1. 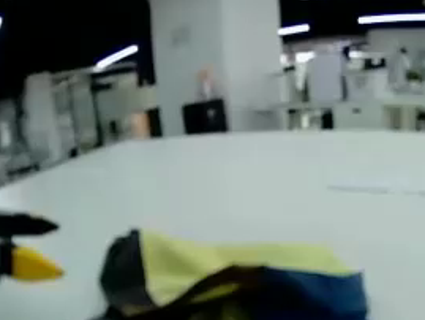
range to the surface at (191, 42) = 3.15 meters
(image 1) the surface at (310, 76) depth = 2.59 meters
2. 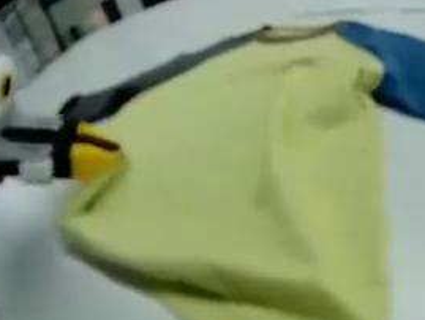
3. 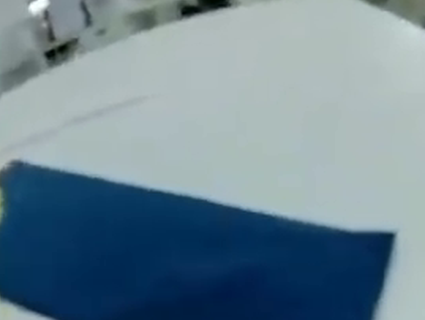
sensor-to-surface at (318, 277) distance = 0.15 meters
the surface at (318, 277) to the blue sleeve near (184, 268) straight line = 0.08 meters
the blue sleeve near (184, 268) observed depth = 0.18 meters
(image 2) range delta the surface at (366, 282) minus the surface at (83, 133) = -0.18 meters
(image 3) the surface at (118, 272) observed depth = 0.20 meters
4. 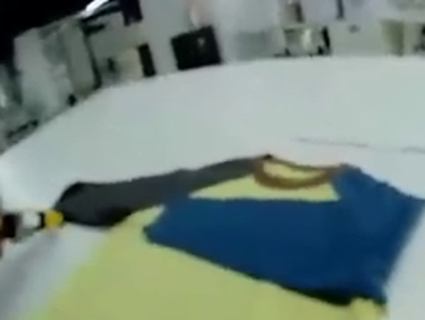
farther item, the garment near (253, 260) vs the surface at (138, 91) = The surface at (138, 91)
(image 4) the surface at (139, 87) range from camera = 1.55 meters
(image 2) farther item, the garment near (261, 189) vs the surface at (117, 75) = The surface at (117, 75)
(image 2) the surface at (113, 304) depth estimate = 0.21 meters
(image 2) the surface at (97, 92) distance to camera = 0.57 meters
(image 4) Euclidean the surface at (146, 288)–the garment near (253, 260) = 0.12 meters
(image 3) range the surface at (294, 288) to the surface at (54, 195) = 0.25 meters
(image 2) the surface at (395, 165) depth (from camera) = 0.19 meters
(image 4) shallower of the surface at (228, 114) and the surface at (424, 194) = The surface at (424, 194)
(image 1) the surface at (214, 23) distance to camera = 2.95 meters
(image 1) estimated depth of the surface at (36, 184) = 1.32 meters
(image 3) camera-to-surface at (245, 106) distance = 0.34 meters
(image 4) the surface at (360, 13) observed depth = 2.10 meters
